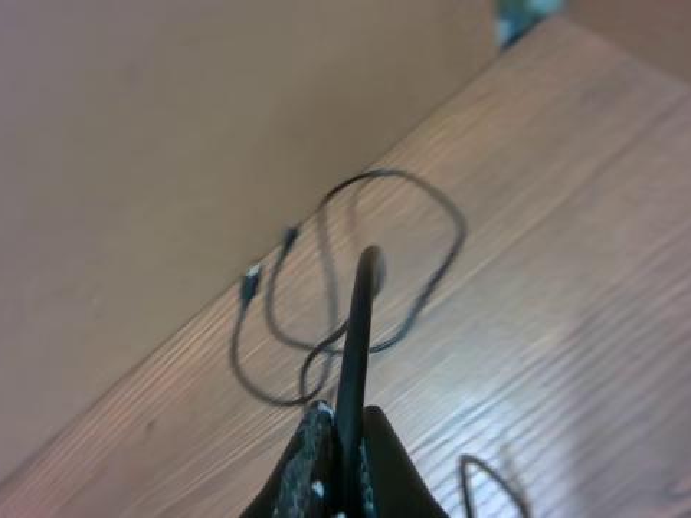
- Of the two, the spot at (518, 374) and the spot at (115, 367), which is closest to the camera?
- the spot at (518, 374)
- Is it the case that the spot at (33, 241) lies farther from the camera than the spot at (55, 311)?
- no
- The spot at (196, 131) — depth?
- 0.379 m
